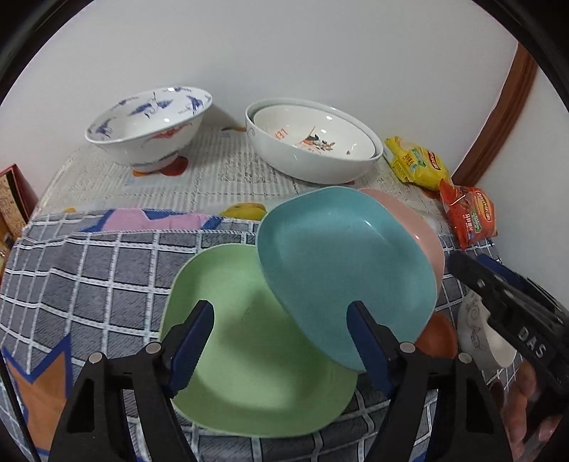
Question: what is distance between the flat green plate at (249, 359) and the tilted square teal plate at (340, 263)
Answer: 104 mm

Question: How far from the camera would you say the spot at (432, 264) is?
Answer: 213 mm

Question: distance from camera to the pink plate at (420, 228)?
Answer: 240 mm

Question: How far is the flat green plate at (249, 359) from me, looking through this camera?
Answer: 150 mm

